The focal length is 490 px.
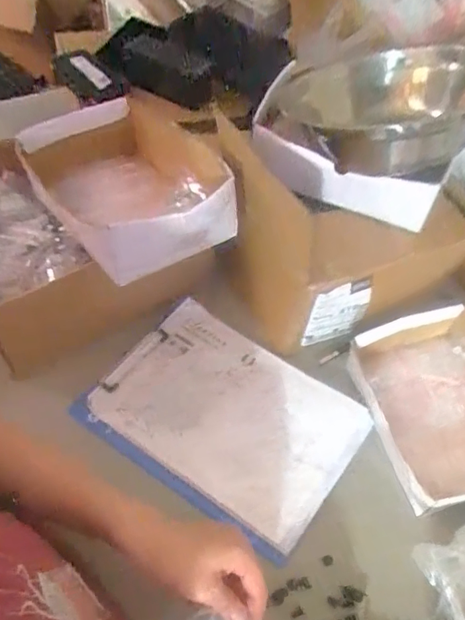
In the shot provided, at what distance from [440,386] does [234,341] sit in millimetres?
272

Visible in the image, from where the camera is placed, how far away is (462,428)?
589 mm

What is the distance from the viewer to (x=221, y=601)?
38.9 cm

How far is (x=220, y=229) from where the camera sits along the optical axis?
554 millimetres

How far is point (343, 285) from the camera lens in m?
0.59

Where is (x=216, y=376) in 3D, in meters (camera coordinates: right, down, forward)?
(-0.022, 0.092, 0.619)

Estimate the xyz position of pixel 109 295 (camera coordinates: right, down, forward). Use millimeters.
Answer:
(-147, -9, 594)

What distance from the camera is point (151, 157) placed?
0.72 metres

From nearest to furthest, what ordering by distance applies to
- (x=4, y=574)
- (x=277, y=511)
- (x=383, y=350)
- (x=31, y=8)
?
(x=4, y=574)
(x=277, y=511)
(x=383, y=350)
(x=31, y=8)

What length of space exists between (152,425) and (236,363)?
0.458 feet

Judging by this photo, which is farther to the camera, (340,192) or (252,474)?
(340,192)

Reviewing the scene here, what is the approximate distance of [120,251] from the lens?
1.685ft

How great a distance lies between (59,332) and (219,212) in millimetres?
240

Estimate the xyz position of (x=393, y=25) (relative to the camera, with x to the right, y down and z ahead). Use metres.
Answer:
(0.238, -0.401, 0.856)

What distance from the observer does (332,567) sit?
48.1cm

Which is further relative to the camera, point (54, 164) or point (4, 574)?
point (54, 164)

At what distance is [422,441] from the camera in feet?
1.89

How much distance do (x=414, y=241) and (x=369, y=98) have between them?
180 millimetres

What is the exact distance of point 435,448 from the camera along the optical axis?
1.870 feet

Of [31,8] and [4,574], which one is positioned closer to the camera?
[4,574]

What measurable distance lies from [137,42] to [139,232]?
507 mm

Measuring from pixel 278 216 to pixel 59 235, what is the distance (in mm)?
270

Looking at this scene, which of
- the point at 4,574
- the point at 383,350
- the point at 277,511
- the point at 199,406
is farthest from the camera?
the point at 383,350
